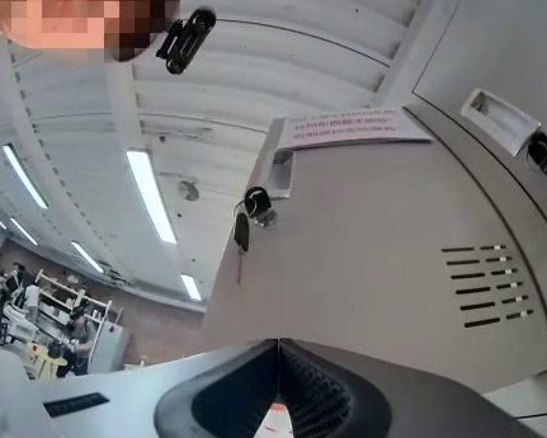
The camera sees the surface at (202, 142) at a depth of 1515 mm.
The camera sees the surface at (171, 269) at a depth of 3293 mm.
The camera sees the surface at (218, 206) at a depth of 1996 mm.
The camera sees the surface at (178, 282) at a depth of 3687 mm.
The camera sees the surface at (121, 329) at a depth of 3202 mm.
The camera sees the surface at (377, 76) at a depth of 978 mm.
